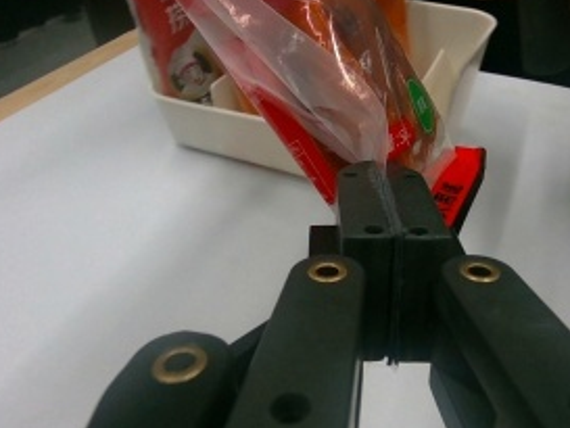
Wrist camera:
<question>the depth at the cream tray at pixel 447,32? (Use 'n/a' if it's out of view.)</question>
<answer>About 33.4 cm</answer>
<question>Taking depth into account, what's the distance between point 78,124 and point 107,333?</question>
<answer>About 23.4 cm</answer>
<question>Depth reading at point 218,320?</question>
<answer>About 25.7 cm</answer>
